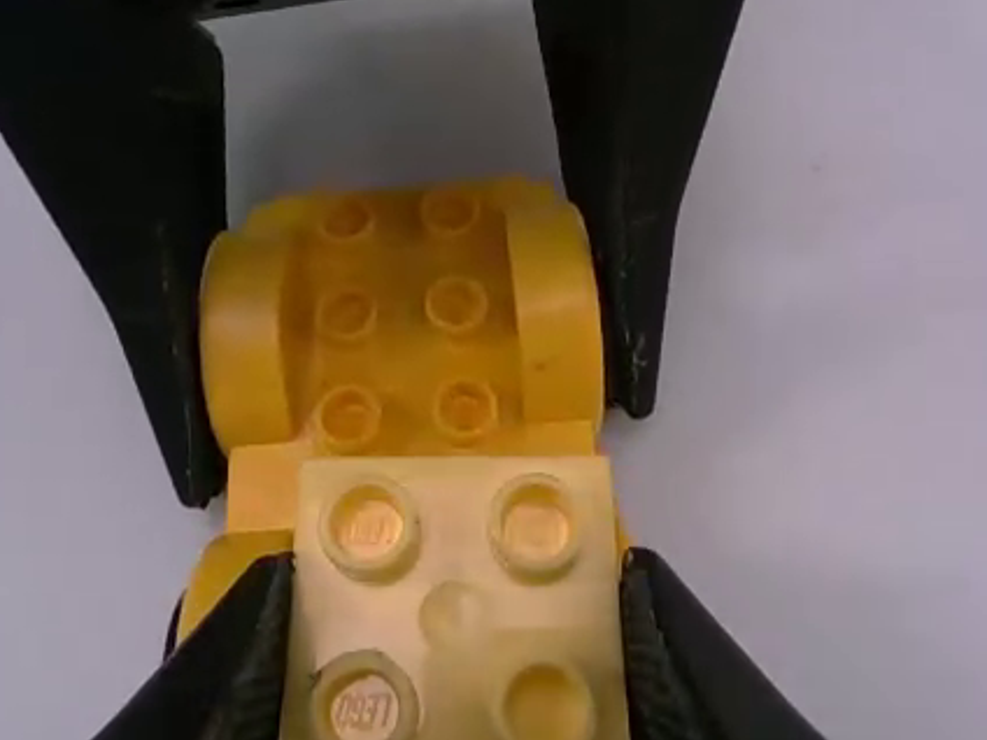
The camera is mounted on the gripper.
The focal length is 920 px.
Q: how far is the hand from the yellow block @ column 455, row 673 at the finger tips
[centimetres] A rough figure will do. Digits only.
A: 1
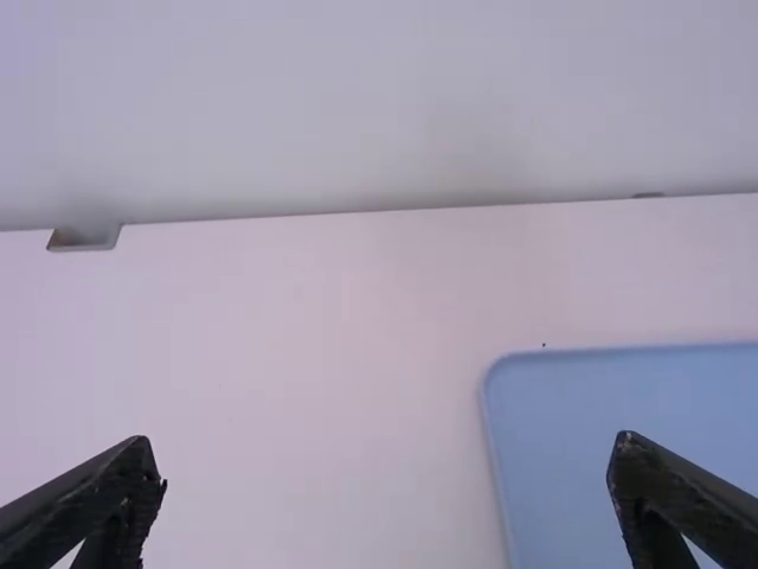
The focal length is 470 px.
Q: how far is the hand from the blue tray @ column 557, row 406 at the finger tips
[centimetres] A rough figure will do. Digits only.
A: 28
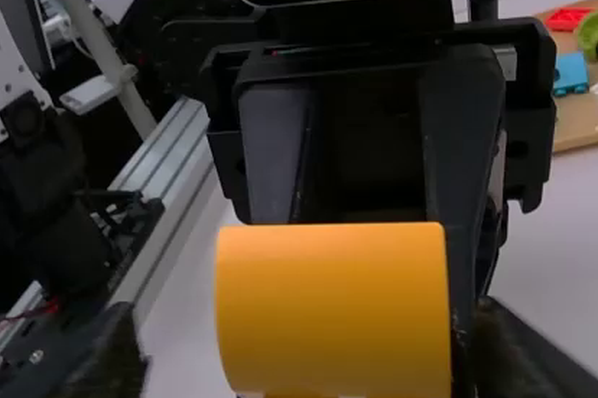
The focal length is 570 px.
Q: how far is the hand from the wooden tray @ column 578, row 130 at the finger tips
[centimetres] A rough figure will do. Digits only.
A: 42
